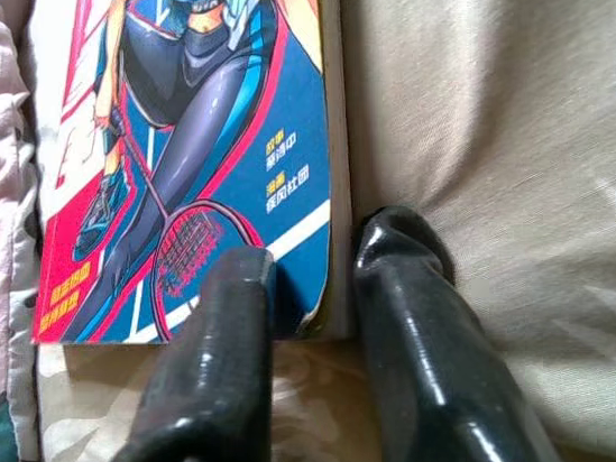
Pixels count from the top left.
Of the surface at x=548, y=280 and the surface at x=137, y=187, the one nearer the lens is the surface at x=548, y=280.
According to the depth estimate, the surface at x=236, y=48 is 12.6 centimeters from the camera.
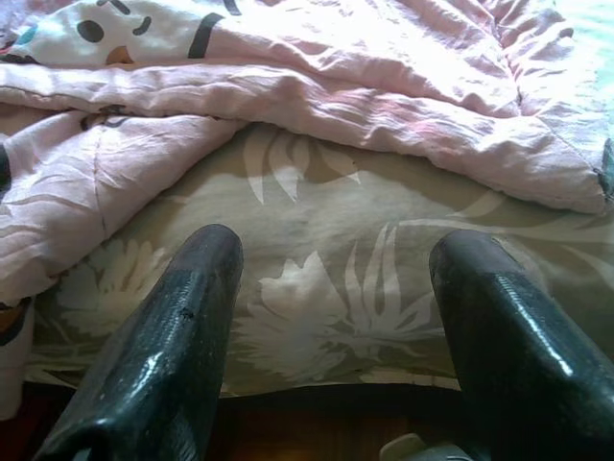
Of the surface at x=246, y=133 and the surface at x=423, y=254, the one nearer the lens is the surface at x=423, y=254.
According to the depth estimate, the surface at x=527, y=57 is 26.1 centimeters from the camera.
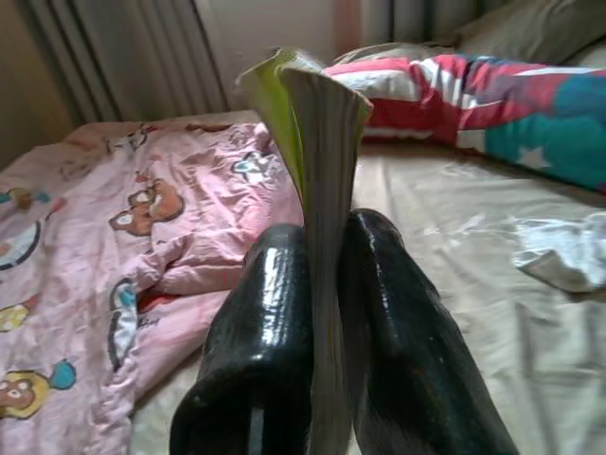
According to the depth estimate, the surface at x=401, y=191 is 79.8 centimeters from the camera.
